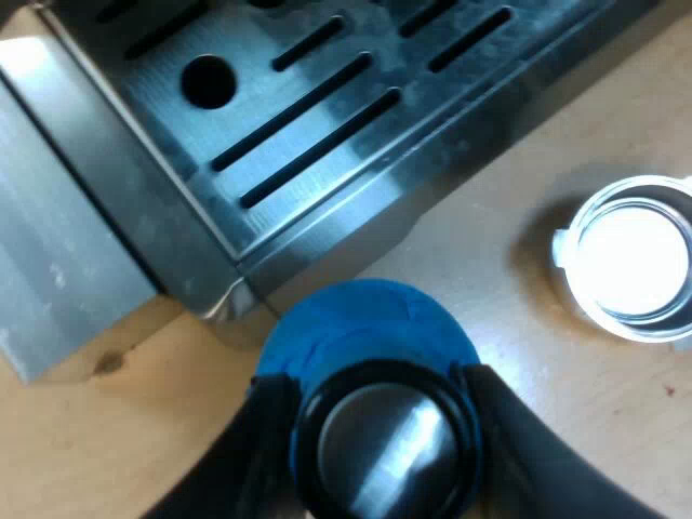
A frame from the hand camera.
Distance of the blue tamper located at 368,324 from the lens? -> About 5.1 inches.
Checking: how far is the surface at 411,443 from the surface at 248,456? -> Roughly 0.8 inches in a straight line.
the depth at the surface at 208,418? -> Roughly 10.1 inches from the viewpoint.
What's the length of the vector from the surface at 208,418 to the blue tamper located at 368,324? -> Straight line: 5.8 inches.
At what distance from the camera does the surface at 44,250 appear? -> The depth is 8.4 inches.
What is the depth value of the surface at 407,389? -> Depth: 3.4 inches.
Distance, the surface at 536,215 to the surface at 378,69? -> 3.8 inches or so.
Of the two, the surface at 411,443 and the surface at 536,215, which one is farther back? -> The surface at 536,215 is the farther one.
